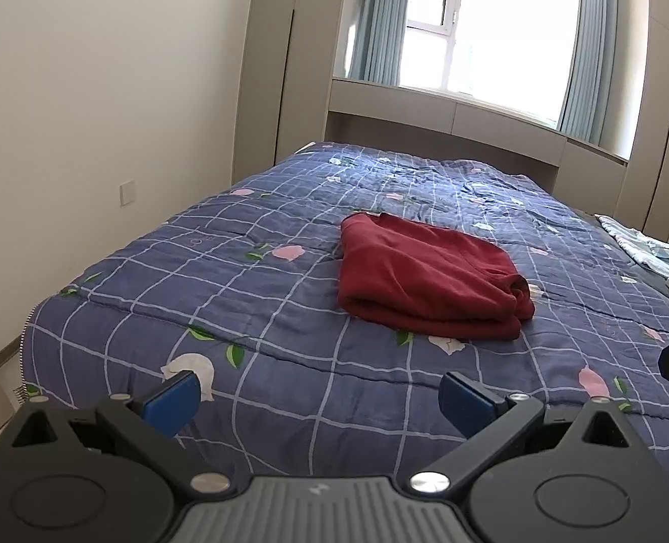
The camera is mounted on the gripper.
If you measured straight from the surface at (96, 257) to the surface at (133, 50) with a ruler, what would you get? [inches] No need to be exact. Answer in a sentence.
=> The distance separating the surface at (96, 257) and the surface at (133, 50) is roughly 33 inches.
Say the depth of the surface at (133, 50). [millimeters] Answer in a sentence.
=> The distance between the lens and the surface at (133, 50) is 1110 millimeters.
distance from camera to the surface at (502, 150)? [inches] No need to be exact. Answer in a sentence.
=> From the lens, the surface at (502, 150) is about 78 inches away.
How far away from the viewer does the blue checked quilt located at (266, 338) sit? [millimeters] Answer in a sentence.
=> Looking through the camera, the blue checked quilt located at (266, 338) is about 331 millimeters away.
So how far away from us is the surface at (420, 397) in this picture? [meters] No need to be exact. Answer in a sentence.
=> The surface at (420, 397) lies at roughly 0.29 meters from the camera.
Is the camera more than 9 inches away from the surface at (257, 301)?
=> Yes
